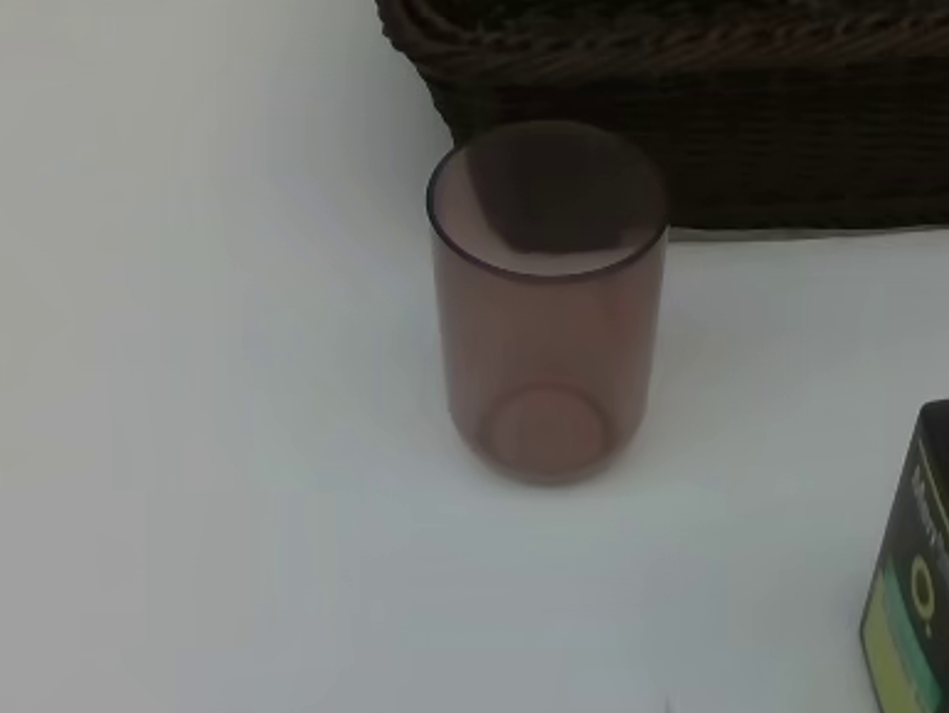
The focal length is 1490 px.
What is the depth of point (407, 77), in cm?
60.2
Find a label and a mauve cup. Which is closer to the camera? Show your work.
Label: pixel (923, 610), depth ≈ 37.6 cm
Mauve cup: pixel (545, 210), depth ≈ 43.8 cm
Compare the depths: 37.6 < 43.8
Closer: label
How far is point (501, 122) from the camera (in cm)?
47.8
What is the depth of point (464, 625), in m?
0.44
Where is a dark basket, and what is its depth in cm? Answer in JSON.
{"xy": [834, 43], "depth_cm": 46.3}
